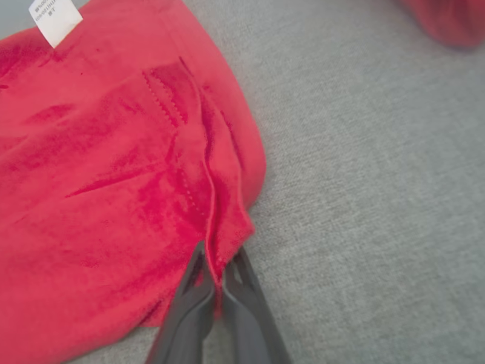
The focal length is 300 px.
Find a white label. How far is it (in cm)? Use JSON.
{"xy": [55, 11], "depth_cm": 16.7}
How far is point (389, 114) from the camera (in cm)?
10.6
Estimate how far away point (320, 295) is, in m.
0.090
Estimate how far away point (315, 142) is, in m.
0.110
